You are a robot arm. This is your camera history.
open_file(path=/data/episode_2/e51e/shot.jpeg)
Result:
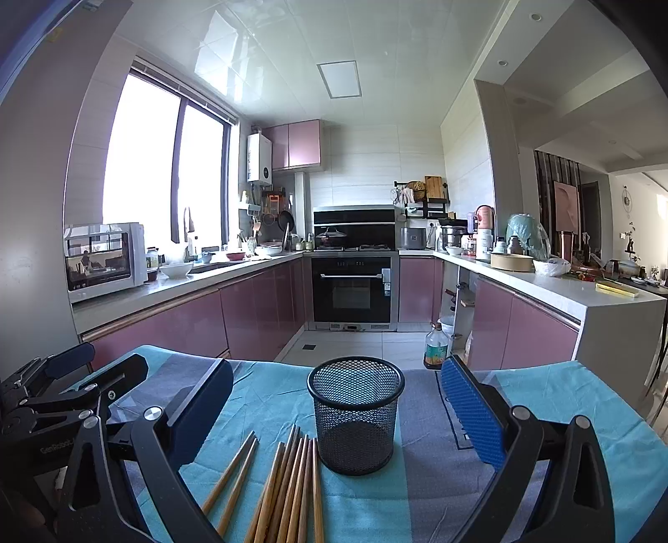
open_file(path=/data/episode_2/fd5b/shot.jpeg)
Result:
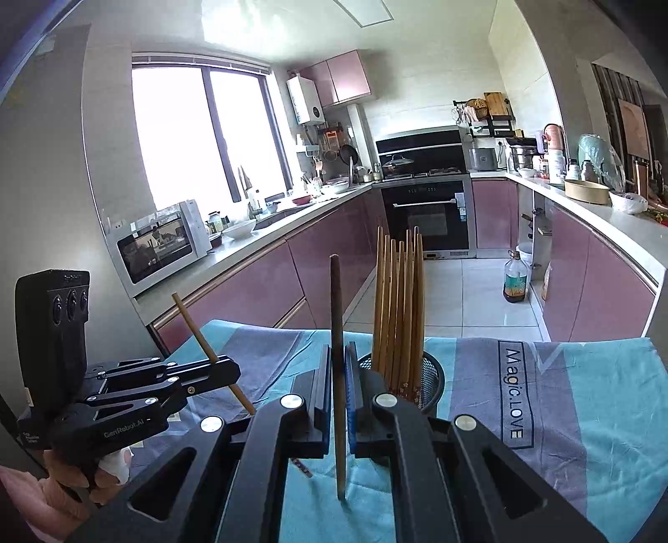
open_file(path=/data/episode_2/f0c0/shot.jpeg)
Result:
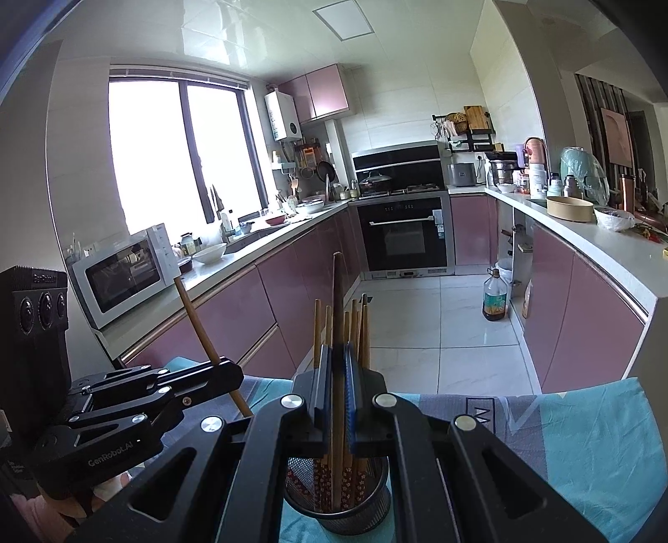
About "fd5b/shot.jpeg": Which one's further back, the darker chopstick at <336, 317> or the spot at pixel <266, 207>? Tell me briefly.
the spot at pixel <266, 207>
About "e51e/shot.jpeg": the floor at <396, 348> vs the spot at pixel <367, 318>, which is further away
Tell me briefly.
It's the spot at pixel <367, 318>.
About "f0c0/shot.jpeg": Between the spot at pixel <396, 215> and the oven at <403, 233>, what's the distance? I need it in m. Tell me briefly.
The distance is about 0.18 m.
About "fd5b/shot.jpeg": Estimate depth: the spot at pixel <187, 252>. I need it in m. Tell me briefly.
That's 0.88 m.
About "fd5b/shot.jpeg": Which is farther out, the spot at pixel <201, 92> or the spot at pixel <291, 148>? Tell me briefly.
The spot at pixel <291, 148>, it's more distant.
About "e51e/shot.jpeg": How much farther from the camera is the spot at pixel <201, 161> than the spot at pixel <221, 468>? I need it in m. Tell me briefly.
Just about 1.64 m.
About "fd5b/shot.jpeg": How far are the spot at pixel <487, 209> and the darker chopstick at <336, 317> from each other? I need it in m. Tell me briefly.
Approximately 2.30 m.
